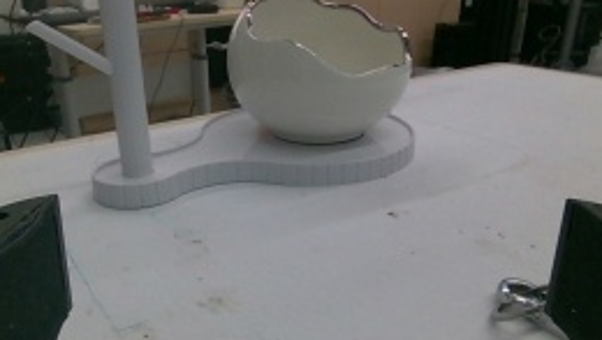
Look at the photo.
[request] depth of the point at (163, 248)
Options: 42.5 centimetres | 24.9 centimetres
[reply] 24.9 centimetres
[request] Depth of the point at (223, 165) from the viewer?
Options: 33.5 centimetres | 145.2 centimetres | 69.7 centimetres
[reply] 33.5 centimetres
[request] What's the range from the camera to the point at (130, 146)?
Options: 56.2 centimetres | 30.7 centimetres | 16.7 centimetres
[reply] 30.7 centimetres
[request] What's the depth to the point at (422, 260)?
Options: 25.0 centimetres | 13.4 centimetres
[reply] 25.0 centimetres
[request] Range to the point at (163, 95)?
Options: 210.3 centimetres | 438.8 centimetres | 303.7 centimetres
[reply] 210.3 centimetres
